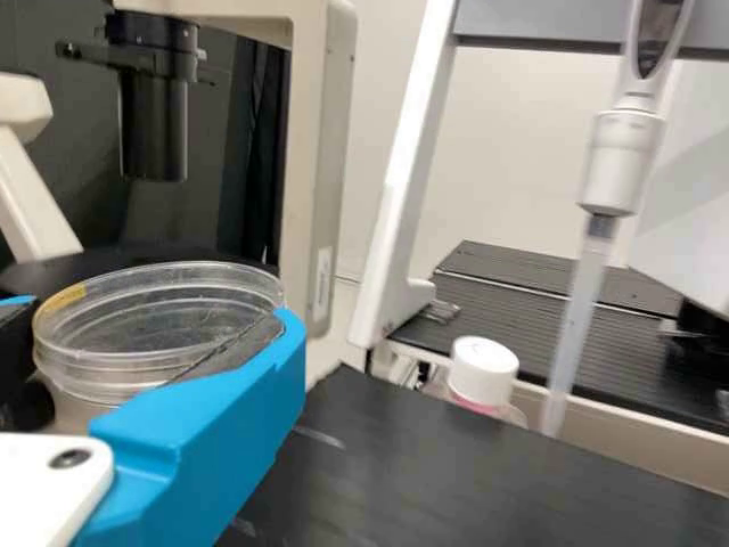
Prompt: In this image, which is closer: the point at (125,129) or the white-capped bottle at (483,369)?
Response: the white-capped bottle at (483,369)

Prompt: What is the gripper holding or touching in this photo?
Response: The gripper is holding a clear, round lidded dish.

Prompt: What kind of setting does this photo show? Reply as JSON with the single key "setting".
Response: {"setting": "laboratory"}

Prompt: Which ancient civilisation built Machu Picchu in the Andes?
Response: Machu Picchu was built by the Inca.

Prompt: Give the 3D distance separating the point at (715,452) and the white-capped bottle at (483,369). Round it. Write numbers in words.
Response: sixteen centimetres

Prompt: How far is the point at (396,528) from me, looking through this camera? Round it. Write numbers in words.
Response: twenty-one centimetres

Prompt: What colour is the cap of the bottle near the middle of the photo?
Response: The bottle's cap is white.

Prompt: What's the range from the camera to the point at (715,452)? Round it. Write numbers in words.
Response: thirty-two centimetres

